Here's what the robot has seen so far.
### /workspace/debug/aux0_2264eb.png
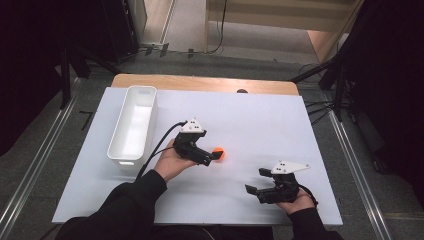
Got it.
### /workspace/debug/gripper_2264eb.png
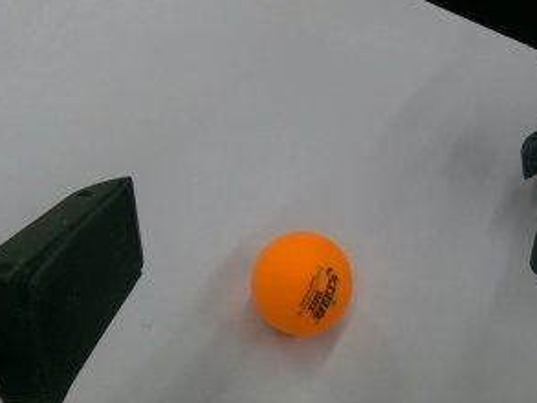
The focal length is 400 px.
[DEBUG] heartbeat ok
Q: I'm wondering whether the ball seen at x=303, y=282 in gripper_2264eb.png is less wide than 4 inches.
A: Yes.
